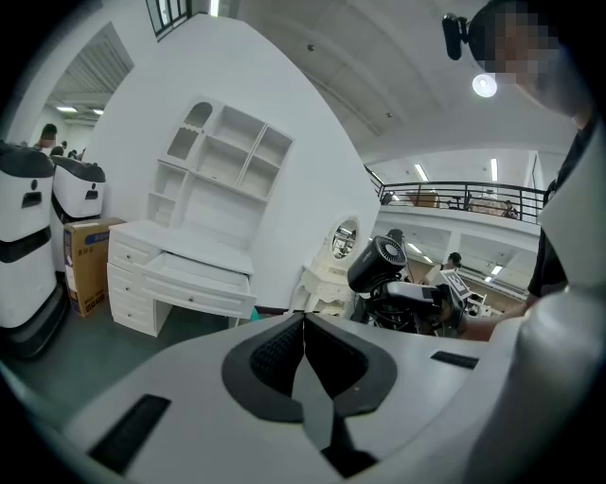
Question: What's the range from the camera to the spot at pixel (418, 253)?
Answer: 520.2 cm

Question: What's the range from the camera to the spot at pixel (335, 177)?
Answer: 169.2 cm

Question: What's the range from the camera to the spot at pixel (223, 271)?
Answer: 85.0 cm

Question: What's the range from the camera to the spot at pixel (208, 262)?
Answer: 78.7 cm

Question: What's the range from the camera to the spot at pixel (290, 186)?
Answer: 147.0 cm

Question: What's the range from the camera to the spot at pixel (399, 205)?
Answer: 397.1 cm

